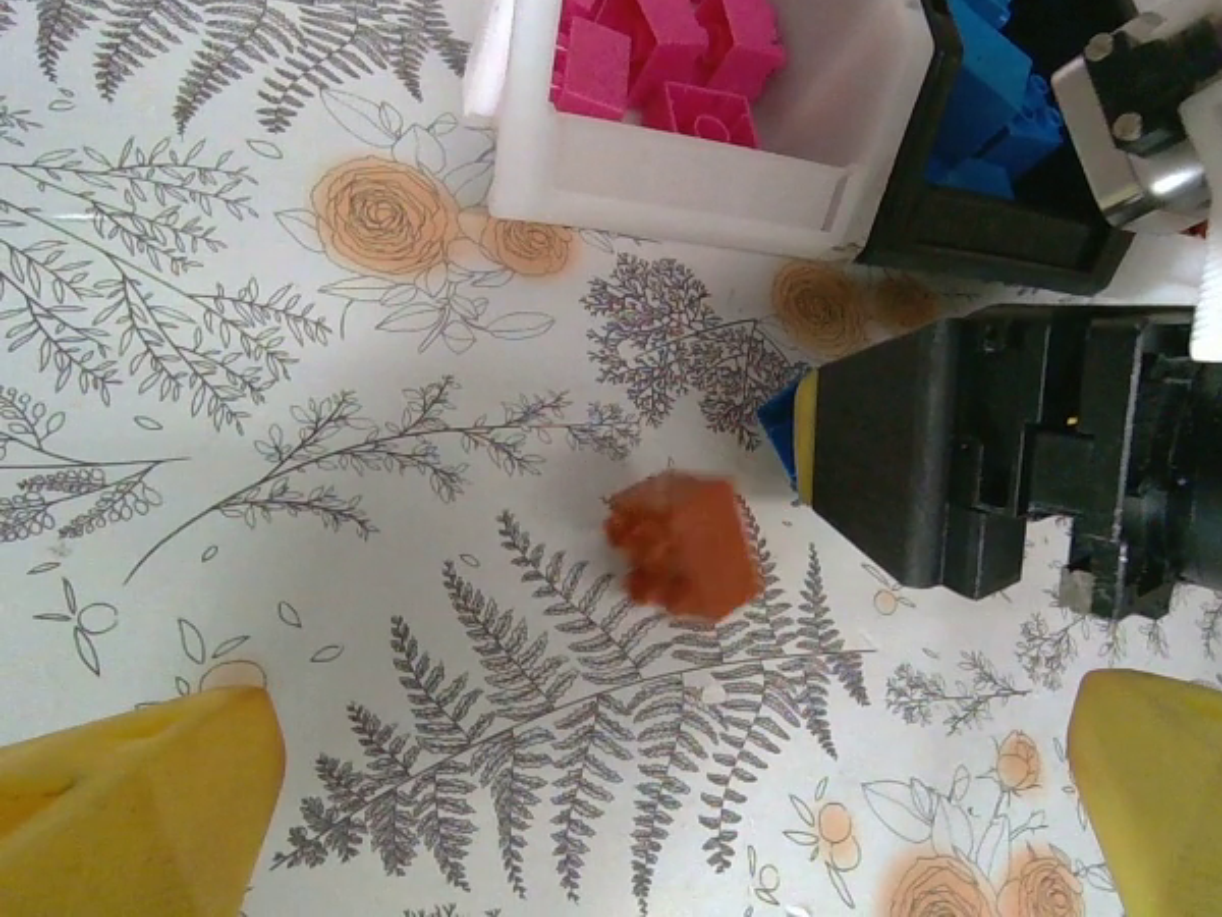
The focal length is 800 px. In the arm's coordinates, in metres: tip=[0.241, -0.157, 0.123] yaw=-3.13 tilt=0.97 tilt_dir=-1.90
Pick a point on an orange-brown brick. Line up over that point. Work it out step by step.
Orange-brown brick: at (677, 524)
Spot straight below the gripper: (470, 761)
Gap right in the picture ≈ 0.041 m
Gap up in the picture ≈ 0.054 m
Picture right, in the arm's axes = (cos(yaw), sin(yaw)) = (cos(-3.13), sin(-3.13)) = (-1.000, -0.012)
Picture up, in the arm's axes = (-sin(yaw), cos(yaw)) = (0.012, -1.000)
Move = gap right × picture right + gap up × picture up = 0.041 × (-1.000, -0.012) + 0.054 × (0.012, -1.000) = (-0.040, -0.054) m
New position = tip + move = (0.241, -0.157) + (-0.040, -0.054) = (0.201, -0.211) m
Length of the move = √((-0.040)² + (-0.054)²) = 0.067 m
Already lined up (within 0.02 m)? 0.067 ≥ 0.02, so no
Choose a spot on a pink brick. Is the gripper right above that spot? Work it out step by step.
Pink brick: at (744, 51)
Spot straight below the gripper: (470, 761)
Gap right in the picture ≈ 0.064 m
Gap up in the picture ≈ 0.218 m
Picture right, in the arm's axes = (cos(yaw), sin(yaw)) = (cos(-3.13), sin(-3.13)) = (-1.000, -0.012)
Picture up, in the arm's axes = (-sin(yaw), cos(yaw)) = (0.012, -1.000)
Move = gap right × picture right + gap up × picture up = 0.064 × (-1.000, -0.012) + 0.218 × (0.012, -1.000) = (-0.061, -0.219) m
New position = tip + move = (0.241, -0.157) + (-0.061, -0.219) = (0.180, -0.376) m
Length of the move = √((-0.061)² + (-0.219)²) = 0.227 m
Lined up (within 0.02 m)? 0.227 ≥ 0.02, so no
